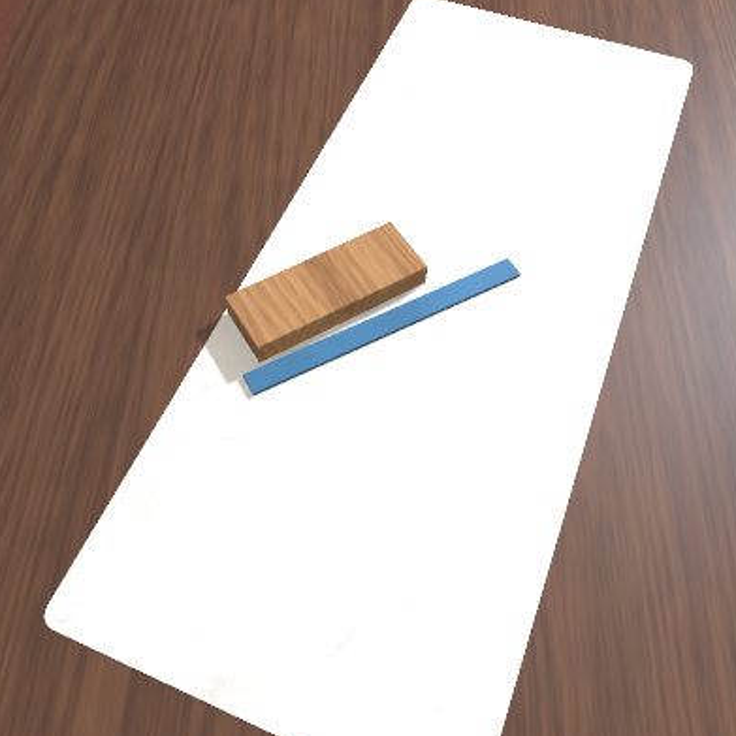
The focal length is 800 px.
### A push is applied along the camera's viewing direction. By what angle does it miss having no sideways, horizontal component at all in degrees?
32

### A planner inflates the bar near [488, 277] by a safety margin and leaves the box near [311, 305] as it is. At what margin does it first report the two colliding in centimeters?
0.5

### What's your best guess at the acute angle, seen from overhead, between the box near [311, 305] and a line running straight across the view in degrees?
32

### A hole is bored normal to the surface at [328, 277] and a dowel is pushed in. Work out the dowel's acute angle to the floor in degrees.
90

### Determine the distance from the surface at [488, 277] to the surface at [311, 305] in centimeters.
14.5

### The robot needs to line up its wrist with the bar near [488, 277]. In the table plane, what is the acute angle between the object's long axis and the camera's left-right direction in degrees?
29

